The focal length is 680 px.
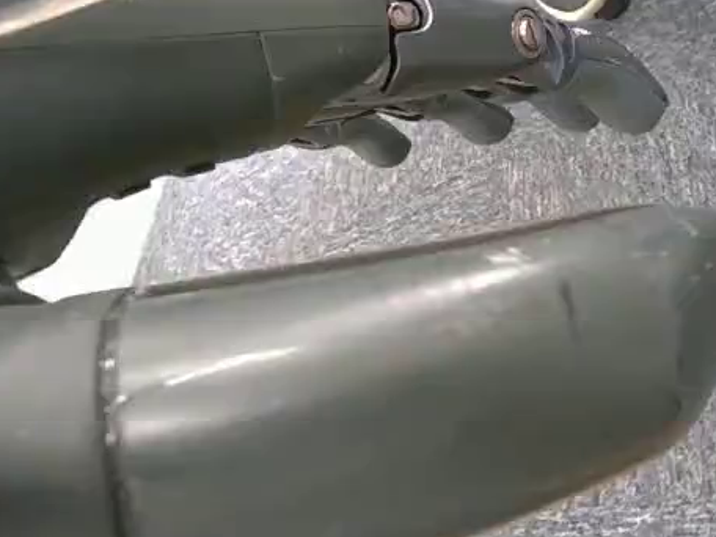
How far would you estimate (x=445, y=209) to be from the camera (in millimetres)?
1092

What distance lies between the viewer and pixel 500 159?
105.7cm

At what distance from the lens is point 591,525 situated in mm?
717

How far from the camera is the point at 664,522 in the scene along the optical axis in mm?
664

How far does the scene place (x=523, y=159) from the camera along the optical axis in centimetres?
102.1

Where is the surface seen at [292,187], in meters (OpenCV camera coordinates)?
(-0.124, -0.164, 1.416)

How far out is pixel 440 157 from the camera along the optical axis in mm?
1154

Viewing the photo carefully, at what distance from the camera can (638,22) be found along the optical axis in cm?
98.3

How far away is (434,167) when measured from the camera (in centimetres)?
115.5

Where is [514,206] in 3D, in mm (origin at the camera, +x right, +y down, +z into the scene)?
(236, -94, 994)

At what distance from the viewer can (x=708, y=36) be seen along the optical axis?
88.2cm

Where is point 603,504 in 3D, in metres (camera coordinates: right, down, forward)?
(0.275, 0.267, 0.717)
